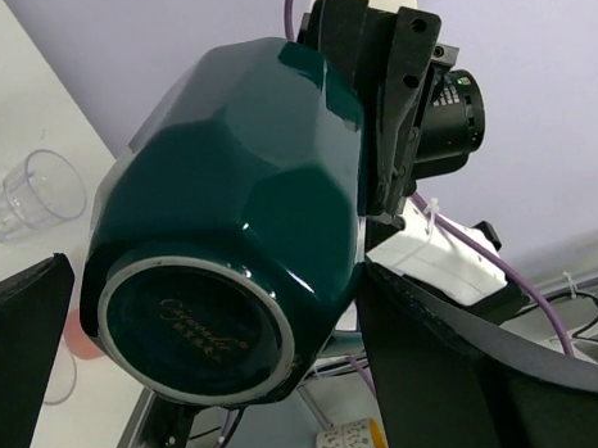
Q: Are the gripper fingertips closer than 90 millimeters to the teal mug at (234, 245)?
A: yes
